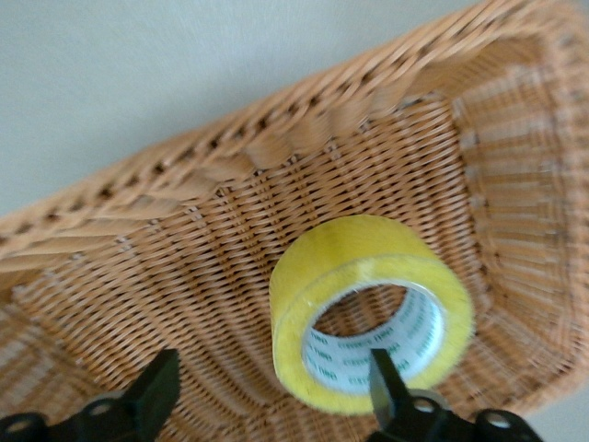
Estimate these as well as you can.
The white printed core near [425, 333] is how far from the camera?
About 21 cm.
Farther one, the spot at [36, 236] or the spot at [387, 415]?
The spot at [36, 236].
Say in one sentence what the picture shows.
The picture shows a wicker basket holding a single roll of yellow tape, with black gripper fingers in the foreground.
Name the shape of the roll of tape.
A ring, or hollow cylinder
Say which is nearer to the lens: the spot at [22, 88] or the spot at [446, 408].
The spot at [446, 408].
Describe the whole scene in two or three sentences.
A roll of yellow tape with a white printed core sits inside a tan woven basket. The basket rests on a plain pale grey-blue surface, and two dark gripper fingers reach in from the bottom edge of the photo.
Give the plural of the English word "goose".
Geese
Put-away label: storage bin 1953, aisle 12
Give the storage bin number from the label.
1953
